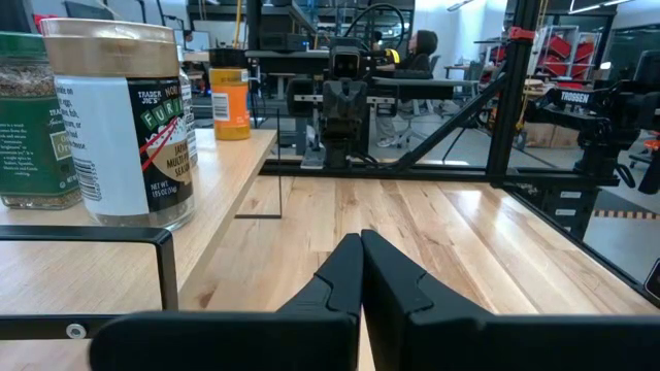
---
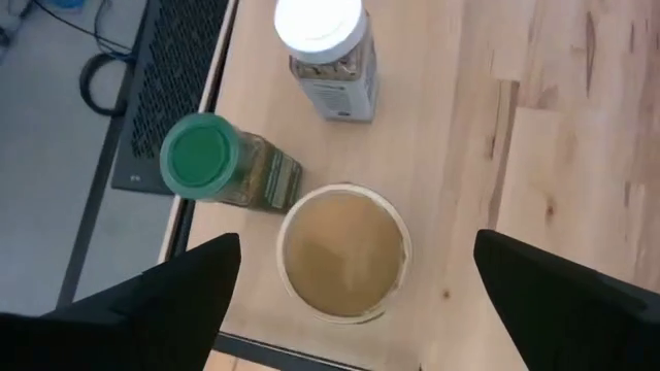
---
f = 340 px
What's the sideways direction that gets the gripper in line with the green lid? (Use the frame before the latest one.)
Left.
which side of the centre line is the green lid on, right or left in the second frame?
Left.
